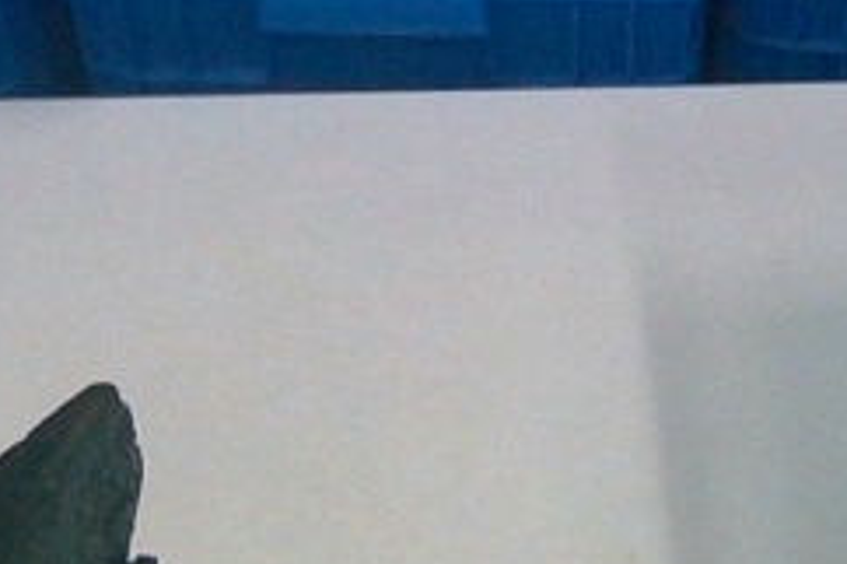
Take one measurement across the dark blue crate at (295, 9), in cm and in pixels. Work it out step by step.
Actual size ≈ 29.2 cm
Edge pixels: (70, 6), (700, 17)
Size in the image = √((700 - 70)² + (17 - 6)²) = 630 px
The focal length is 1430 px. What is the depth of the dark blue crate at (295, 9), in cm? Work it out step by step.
Distance from the camera = focal length · actual size / size in the image = 1430 · 29.2 / 630 = 66.3 cm
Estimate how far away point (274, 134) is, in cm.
58.5
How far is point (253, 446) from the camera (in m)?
0.434
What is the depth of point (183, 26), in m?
0.660
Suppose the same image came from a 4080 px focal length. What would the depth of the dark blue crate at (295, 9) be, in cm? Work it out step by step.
Distance from the camera = focal length · actual size / size in the image = 4080 · 29.2 / 630 = 189.1 cm
